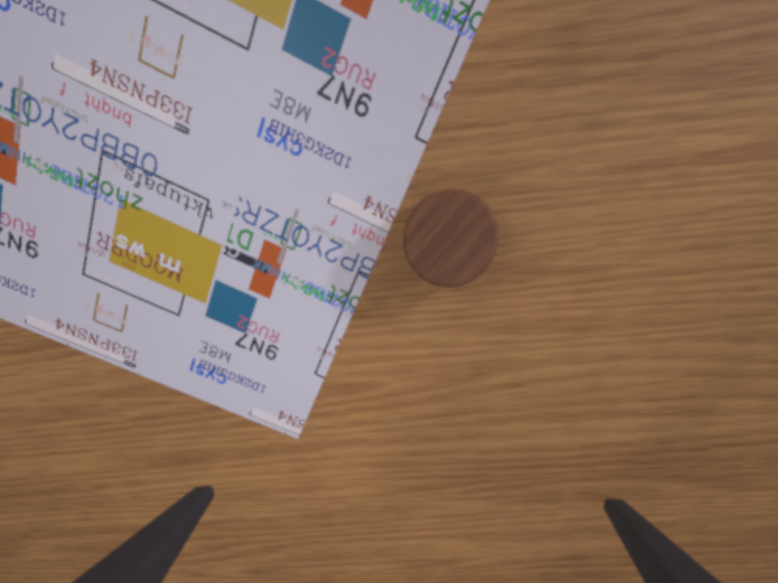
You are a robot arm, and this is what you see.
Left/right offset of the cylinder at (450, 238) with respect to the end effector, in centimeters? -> Roughly 1.6 centimeters to the right for the cylinder at (450, 238).
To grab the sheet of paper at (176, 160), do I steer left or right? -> Left, no doubt.
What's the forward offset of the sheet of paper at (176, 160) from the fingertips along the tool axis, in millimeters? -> Something like 111 millimeters.
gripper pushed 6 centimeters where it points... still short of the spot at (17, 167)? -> Yes
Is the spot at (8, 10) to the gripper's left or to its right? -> Confirmed: left.
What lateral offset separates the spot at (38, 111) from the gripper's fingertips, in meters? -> Looks like 0.162 meters to the left.
